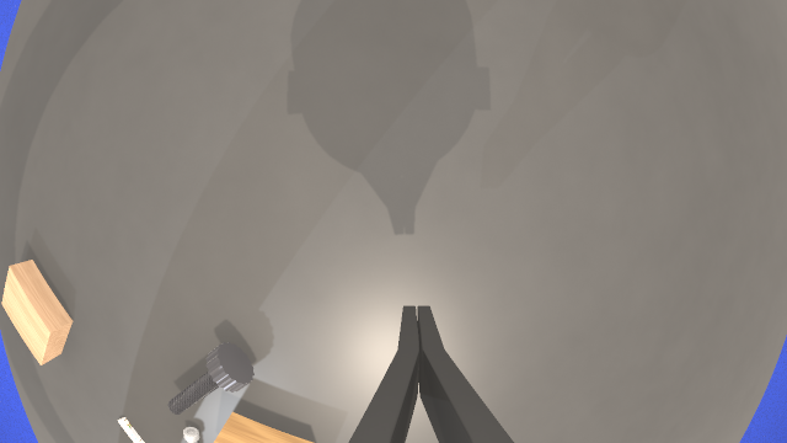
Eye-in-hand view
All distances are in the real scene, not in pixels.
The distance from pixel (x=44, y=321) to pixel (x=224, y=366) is 17 centimeters.
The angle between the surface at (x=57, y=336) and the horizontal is 90°.
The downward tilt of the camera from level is 84°.
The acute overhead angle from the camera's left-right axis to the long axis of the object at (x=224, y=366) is 38°.
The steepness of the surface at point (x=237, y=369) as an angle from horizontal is 90°.
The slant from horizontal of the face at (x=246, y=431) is 90°.
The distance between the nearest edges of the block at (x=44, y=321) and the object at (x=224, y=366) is 11 centimeters.
